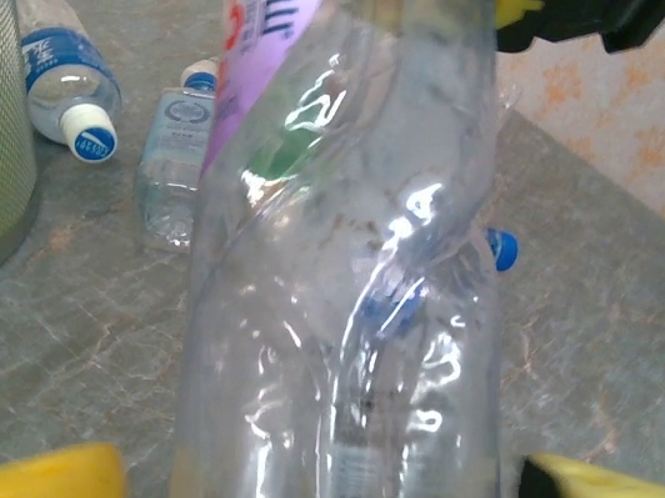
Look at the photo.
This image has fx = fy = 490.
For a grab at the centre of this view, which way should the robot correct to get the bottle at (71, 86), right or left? Left
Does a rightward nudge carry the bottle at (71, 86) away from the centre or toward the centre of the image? Toward the centre
